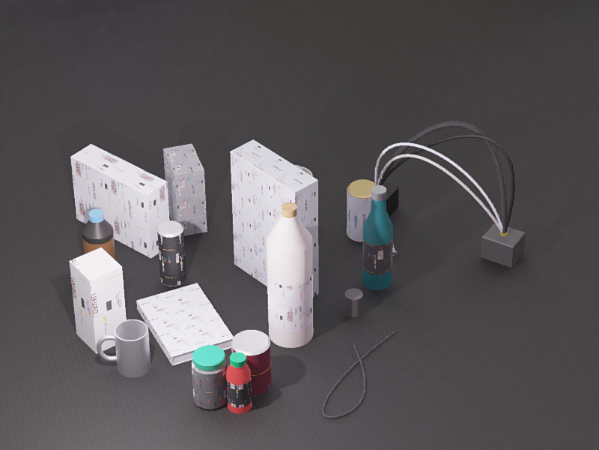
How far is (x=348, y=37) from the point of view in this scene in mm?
4772

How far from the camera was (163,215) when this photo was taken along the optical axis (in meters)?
4.046

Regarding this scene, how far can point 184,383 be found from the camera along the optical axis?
375.3 centimetres

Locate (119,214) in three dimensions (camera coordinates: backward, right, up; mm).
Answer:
(-4069, -376, 23)

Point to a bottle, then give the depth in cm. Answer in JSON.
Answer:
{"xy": [377, 243], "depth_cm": 390.6}

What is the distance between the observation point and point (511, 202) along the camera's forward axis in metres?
3.989

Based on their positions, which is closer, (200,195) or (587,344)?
(587,344)

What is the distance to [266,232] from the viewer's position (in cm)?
390.6

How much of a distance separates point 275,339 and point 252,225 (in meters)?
0.249

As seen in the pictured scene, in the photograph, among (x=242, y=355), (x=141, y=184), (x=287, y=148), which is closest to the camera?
(x=242, y=355)

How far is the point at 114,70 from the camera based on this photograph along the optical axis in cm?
466.4

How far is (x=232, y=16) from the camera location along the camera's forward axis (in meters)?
4.858

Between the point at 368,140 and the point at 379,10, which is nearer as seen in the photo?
the point at 368,140

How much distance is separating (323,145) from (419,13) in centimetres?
62.6

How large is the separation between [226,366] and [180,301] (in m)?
0.299

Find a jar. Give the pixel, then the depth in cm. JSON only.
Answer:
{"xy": [209, 377], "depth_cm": 363.8}

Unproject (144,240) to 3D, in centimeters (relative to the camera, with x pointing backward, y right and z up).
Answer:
(-405.4, -32.2, -3.2)

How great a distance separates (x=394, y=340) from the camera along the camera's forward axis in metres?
3.851

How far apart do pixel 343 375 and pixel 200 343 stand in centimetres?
28.9
